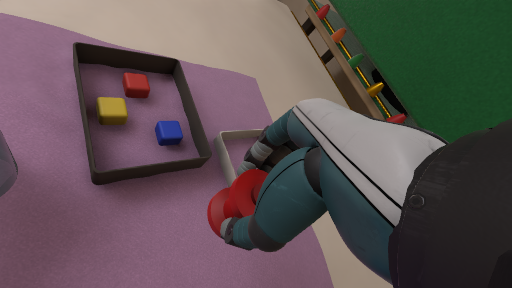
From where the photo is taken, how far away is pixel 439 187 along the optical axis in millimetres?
45

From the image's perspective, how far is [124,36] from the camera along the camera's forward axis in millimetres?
412

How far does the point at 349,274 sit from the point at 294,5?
202.2cm

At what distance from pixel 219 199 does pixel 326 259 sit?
0.33 metres

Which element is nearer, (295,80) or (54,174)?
(54,174)

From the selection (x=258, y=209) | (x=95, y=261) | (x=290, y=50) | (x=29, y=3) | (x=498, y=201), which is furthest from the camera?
(x=290, y=50)

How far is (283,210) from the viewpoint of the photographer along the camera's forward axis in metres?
0.09

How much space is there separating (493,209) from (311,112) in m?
0.08

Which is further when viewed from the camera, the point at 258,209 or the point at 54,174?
the point at 54,174

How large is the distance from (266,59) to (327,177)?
0.66m

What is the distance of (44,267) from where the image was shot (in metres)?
0.22

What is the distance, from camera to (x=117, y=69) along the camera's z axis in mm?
362

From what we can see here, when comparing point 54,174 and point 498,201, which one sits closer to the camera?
point 498,201

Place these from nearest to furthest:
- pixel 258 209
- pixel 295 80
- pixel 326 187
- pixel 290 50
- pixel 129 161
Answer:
1. pixel 326 187
2. pixel 258 209
3. pixel 129 161
4. pixel 295 80
5. pixel 290 50

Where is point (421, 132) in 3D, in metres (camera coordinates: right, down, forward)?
(0.052, -0.004, 0.069)

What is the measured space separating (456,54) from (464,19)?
3.73 inches

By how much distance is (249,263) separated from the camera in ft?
1.10

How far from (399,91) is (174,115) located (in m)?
0.76

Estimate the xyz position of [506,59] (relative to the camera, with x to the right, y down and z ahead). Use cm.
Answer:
(65.9, -22.2, 57.7)

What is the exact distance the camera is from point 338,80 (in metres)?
1.62

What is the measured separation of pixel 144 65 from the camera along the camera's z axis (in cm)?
38.0

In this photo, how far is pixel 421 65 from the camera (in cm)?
71.2

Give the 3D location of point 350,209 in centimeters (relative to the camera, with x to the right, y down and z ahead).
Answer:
(2.8, 1.9, 6.4)
